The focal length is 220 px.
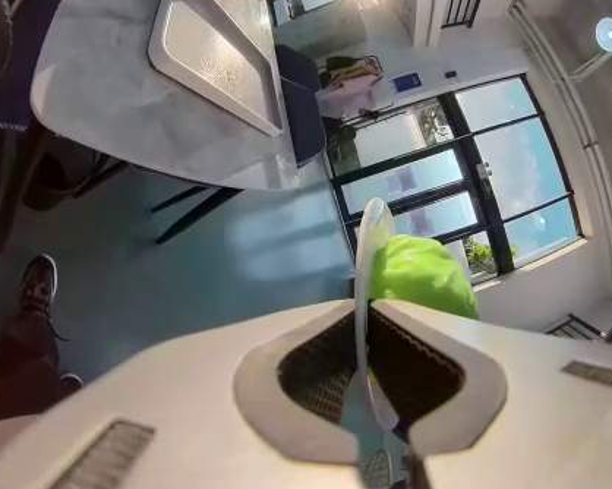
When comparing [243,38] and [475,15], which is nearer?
[243,38]

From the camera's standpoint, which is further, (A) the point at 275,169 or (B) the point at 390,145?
(B) the point at 390,145

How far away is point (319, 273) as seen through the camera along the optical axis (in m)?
2.566

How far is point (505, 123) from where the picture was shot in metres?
2.454

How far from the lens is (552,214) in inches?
95.36

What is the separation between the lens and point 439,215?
3257mm

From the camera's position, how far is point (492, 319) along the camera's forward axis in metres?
2.882

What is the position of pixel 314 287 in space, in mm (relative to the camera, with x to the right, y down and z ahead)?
(75, 444, 2337)

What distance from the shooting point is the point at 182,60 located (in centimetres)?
27.4

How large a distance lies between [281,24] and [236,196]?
417.3 centimetres

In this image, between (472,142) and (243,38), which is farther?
(472,142)

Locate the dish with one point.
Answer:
[368,248]

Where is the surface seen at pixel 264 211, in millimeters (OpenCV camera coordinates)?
(-350, -266, 1869)

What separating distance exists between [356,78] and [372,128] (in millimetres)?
935

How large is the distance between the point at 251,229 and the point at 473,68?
433.0 centimetres

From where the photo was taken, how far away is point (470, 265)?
3.199 metres

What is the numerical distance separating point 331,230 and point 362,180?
3.678 ft

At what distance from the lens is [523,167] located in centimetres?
249.4

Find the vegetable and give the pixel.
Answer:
(423,275)
